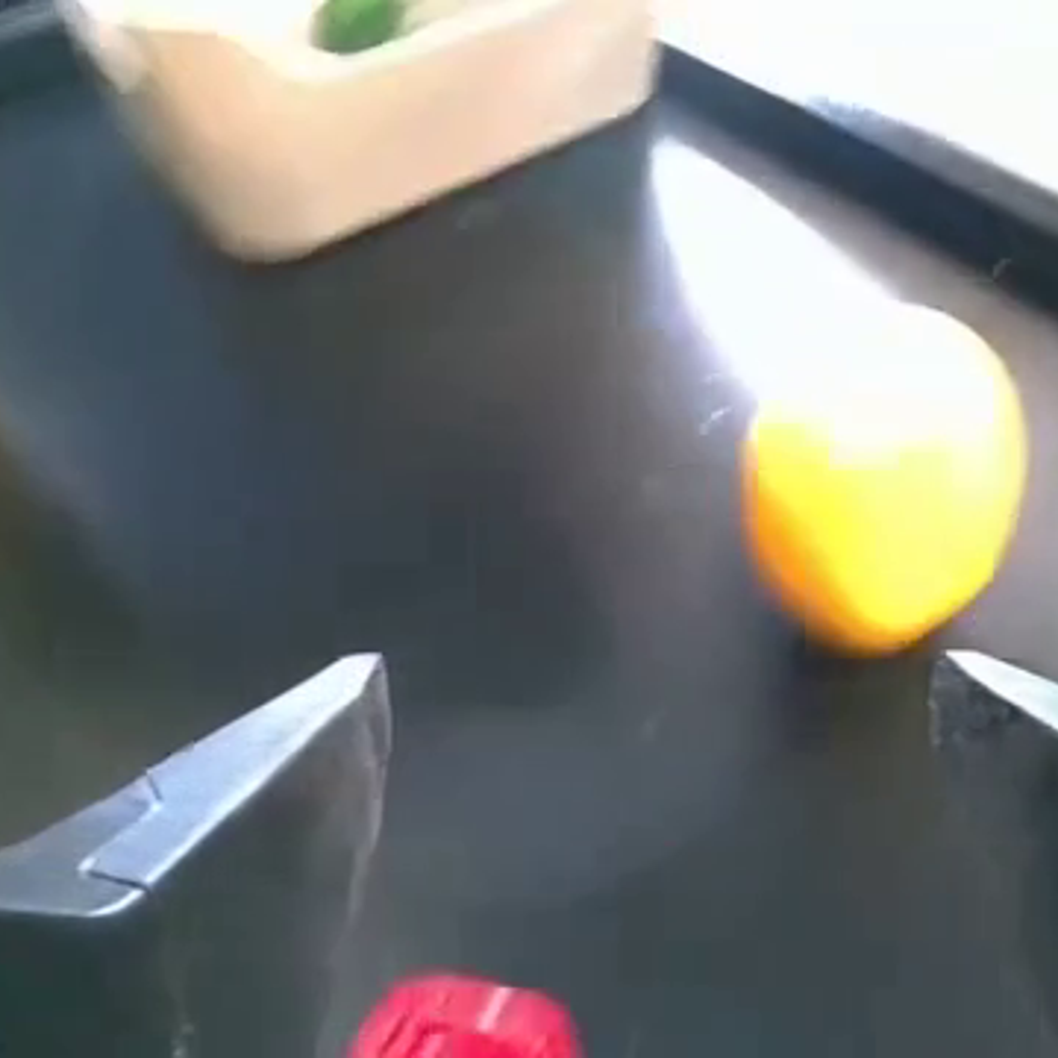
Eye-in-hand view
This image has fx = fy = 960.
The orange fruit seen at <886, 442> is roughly 0.07 metres across.
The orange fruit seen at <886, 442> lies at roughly 0.19 metres from the camera.
